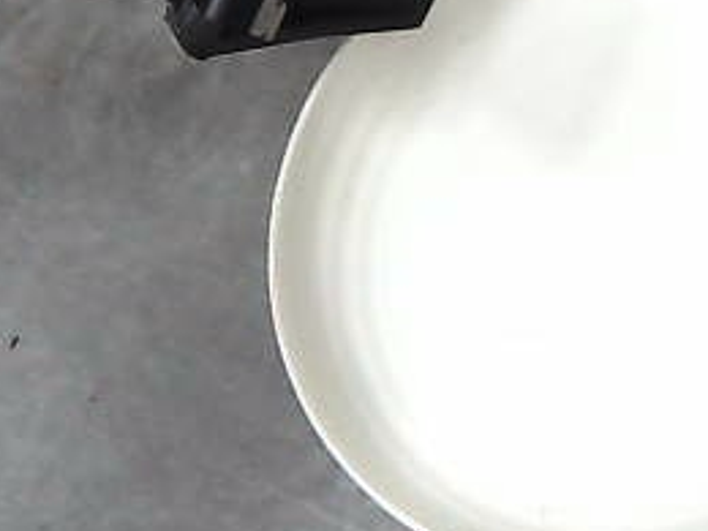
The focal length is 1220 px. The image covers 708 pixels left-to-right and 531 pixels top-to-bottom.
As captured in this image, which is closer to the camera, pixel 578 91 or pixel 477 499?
pixel 477 499

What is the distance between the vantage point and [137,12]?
0.51 metres

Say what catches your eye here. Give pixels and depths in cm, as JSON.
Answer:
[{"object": "white plate", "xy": [635, 227], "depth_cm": 37.9}]

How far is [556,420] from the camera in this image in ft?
1.18

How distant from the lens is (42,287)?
46.6 centimetres

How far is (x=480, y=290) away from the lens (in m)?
0.39

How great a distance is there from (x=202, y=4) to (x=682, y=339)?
0.17m

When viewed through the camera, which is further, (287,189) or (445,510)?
(287,189)

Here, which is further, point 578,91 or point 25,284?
point 25,284

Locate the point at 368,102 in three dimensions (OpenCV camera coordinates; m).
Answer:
(0.005, -0.054, 0.417)

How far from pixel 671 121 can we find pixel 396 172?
9.1 centimetres

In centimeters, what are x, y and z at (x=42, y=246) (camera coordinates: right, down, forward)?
(-11.5, -0.6, 47.4)

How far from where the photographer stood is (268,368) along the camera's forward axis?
41.5 cm

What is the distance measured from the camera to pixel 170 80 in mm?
486

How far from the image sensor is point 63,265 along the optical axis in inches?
18.36

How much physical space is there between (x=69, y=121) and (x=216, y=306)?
11.1 cm

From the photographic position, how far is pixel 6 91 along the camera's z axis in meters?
0.52

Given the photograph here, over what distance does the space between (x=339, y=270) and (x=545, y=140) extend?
0.260 ft
